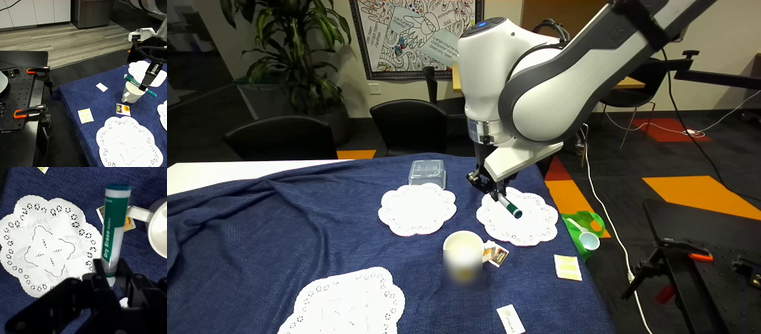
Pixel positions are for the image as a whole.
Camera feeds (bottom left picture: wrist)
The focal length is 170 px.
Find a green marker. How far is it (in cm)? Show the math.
Pixel: (116, 217)
Edge pixels: (102, 233), (122, 236)
Size in the image = √((122 − 102)² + (236 − 233)²) = 20 px
True size ≈ 1.7 cm
Distance from the camera = focal length × true size ÷ size in the image = 170 × 1.7 ÷ 20 = 14.4 cm
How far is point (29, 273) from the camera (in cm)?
40.9
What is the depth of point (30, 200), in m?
0.344
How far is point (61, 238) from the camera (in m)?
0.366
